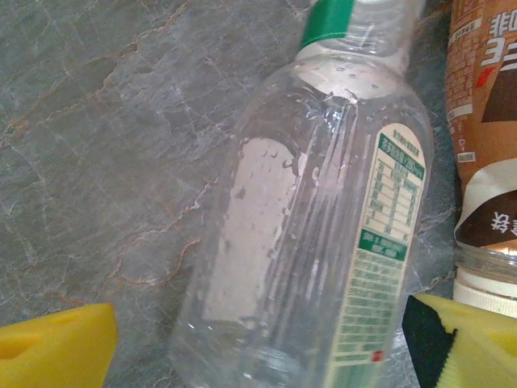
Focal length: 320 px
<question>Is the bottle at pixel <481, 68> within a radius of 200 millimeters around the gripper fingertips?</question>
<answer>Yes.</answer>
